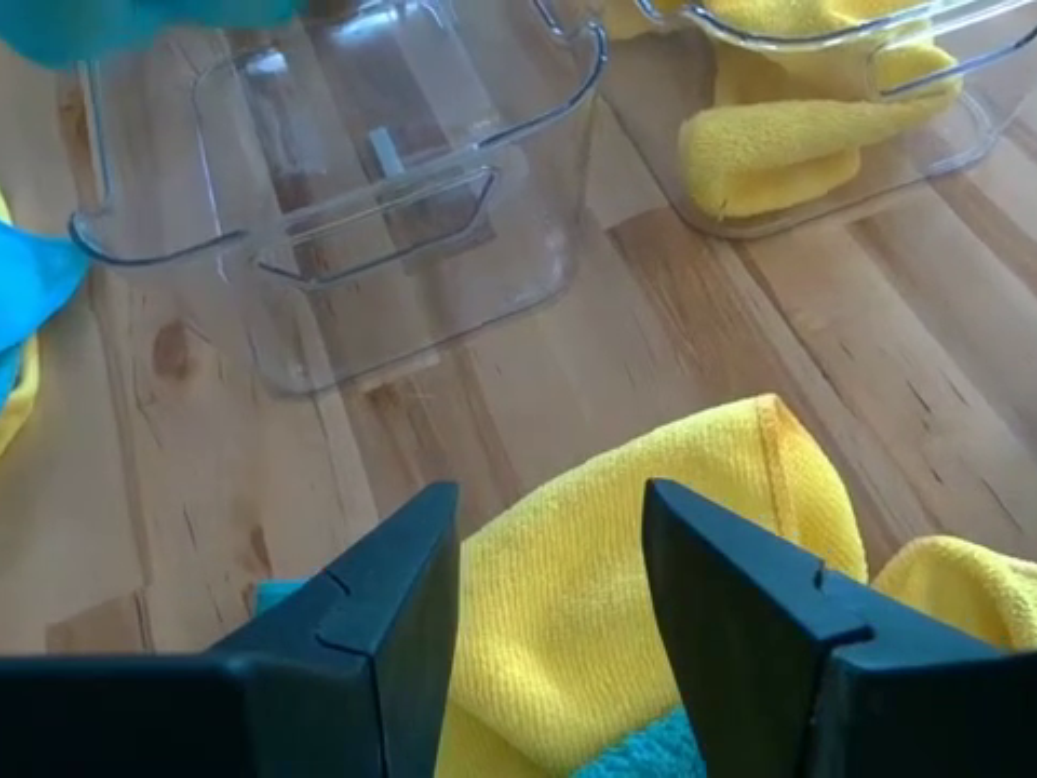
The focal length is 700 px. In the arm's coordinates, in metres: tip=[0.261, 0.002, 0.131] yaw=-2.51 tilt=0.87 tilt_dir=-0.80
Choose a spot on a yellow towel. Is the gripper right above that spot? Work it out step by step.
Yellow towel: pixel (573, 575)
Where the gripper would land: (586, 628)
Gap right in the image ~ -0.002 m
Gap up in the image ~ 0.014 m
Image right, in the arm's axes = (cos(yaw), sin(yaw)) = (cos(-2.51), sin(-2.51)) = (-0.807, -0.590)
Image up, in the arm's axes = (-sin(yaw), cos(yaw)) = (0.590, -0.807)
Move = gap right * image right + gap up * image up = -0.002 * (-0.807, -0.590) + 0.014 * (0.590, -0.807) = (0.010, -0.010) m
Goal = tip + move = (0.261, 0.002) + (0.010, -0.010) = (0.271, -0.008) m
Length of the move = sqrt(0.010**2 + (-0.010)**2) = 0.014 m
Lined up (within 0.02 m)? 0.014 < 0.02, so yes
